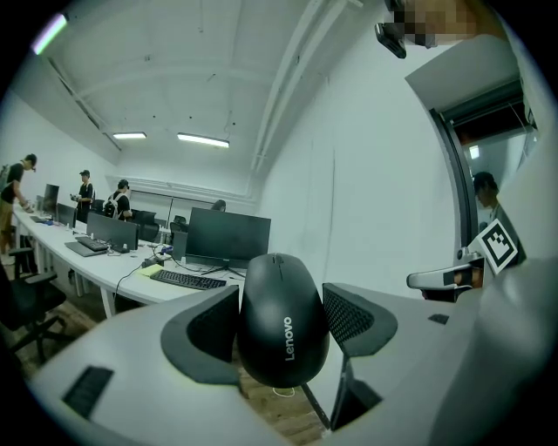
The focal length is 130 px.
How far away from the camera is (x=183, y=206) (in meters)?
3.501

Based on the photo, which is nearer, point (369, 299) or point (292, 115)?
point (369, 299)

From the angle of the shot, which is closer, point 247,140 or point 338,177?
point 338,177

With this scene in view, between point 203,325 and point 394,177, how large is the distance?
24.62 inches

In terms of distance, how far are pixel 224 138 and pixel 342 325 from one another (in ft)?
12.773

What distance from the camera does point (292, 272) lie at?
0.099m

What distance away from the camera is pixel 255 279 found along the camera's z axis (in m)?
0.095

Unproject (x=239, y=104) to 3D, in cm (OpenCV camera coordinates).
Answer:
(-84.6, -236.6, 205.4)

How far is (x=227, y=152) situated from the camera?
3417 mm

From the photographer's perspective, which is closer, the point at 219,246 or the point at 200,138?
the point at 219,246

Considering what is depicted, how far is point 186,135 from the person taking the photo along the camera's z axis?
213.1cm

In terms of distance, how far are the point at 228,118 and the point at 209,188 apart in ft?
6.329

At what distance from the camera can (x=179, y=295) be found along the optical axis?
0.465 metres

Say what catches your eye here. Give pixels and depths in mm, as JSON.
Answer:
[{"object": "black mouse", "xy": [283, 314], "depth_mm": 71}]

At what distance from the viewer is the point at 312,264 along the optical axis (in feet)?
2.766

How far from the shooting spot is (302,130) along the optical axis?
1541mm

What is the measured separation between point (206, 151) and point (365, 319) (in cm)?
449.5

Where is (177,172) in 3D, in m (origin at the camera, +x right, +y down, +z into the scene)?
(-3.041, -1.475, 3.120)
